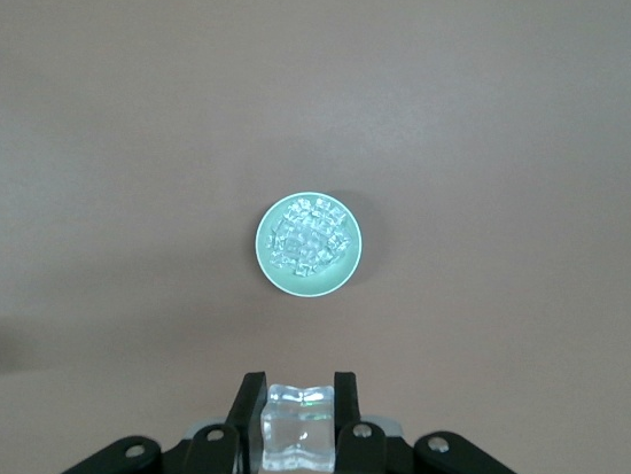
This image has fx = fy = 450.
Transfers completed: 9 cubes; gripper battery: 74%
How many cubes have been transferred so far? 9 cubes have been transferred so far.
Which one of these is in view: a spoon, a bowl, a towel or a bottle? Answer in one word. Bowl
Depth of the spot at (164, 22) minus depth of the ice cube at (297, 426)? 43.1 cm
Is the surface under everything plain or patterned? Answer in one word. Plain
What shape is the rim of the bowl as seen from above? Round, like a circle
